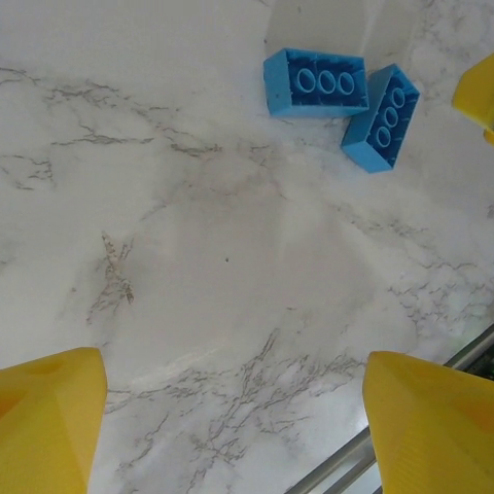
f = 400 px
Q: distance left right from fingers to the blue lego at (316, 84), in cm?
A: right by 4.5 cm
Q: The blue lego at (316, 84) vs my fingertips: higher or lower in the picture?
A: higher
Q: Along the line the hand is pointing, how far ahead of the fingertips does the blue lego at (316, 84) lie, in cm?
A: 17.7 cm
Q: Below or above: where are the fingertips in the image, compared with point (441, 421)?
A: above
